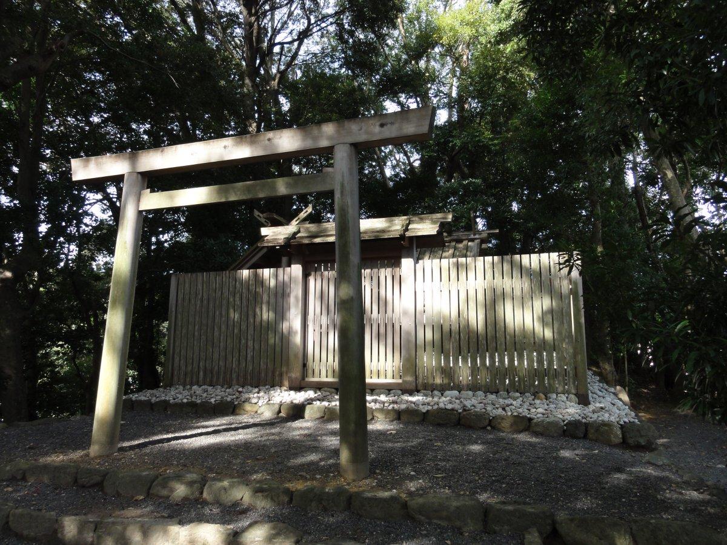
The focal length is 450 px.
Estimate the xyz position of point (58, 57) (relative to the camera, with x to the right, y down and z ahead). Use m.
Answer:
(-5.62, -3.97, 8.27)

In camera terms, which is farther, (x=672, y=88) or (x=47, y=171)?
(x=47, y=171)

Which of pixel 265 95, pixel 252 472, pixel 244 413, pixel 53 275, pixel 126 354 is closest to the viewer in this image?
pixel 252 472

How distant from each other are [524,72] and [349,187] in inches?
502

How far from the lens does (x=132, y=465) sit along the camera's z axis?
3818mm

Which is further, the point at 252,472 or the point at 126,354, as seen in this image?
the point at 126,354

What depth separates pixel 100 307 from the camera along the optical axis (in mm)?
10789

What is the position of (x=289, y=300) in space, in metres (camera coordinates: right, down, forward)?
(-1.16, 0.44, 7.00)

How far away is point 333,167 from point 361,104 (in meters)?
10.7

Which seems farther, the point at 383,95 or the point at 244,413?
the point at 383,95

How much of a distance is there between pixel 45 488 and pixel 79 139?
851cm

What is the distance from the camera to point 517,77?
1412 centimetres

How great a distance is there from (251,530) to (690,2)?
3.72 meters

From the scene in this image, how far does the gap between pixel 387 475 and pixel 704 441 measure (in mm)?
4455

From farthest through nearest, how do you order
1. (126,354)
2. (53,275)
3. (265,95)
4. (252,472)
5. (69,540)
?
(265,95), (53,275), (126,354), (252,472), (69,540)

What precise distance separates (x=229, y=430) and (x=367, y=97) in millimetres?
11393

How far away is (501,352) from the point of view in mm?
5727

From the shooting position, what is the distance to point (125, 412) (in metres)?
6.29

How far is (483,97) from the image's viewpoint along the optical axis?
14742 millimetres

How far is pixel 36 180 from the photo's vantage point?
8.33m

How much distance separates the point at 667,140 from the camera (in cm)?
250

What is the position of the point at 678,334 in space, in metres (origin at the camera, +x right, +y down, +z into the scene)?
(1.53, 0.30, 2.18)

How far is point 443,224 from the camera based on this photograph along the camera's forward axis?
6918mm
